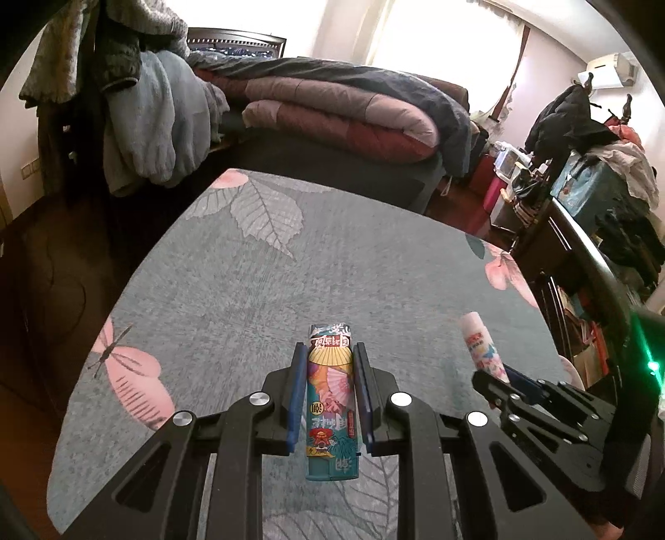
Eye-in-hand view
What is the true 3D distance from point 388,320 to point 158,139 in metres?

Approx. 0.537 m.

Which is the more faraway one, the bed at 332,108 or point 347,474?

The bed at 332,108.

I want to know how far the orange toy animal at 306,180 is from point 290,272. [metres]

Not in this picture.

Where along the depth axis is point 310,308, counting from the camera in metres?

Approx. 0.227 m.

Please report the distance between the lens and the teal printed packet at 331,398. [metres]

Approx. 0.101 m.

